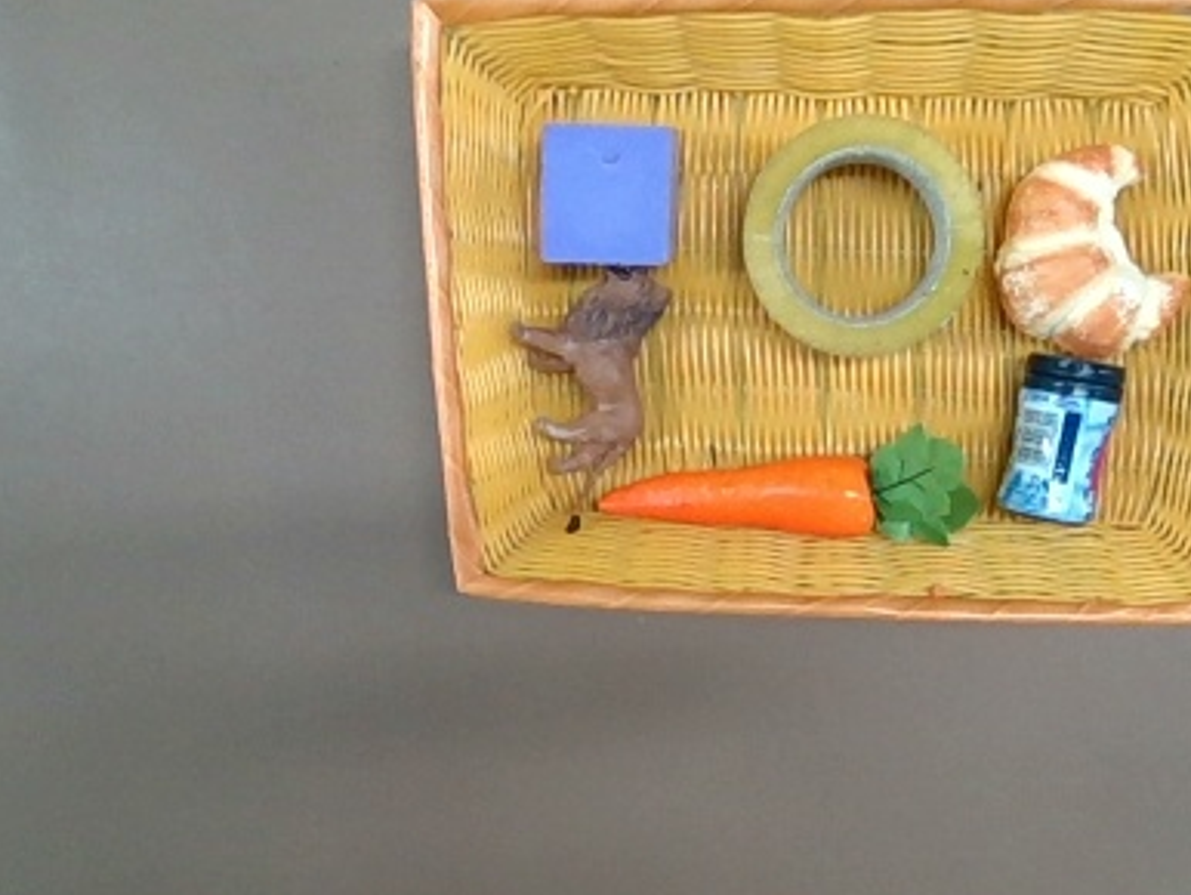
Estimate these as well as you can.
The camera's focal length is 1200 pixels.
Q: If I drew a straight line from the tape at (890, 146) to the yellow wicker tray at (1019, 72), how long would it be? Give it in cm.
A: ~6.9 cm
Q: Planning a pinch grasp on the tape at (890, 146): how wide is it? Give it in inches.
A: ~4.4 in
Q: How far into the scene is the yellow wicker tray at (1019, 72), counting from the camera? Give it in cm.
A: ~55.9 cm
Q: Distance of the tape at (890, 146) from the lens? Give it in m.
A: ~0.564 m
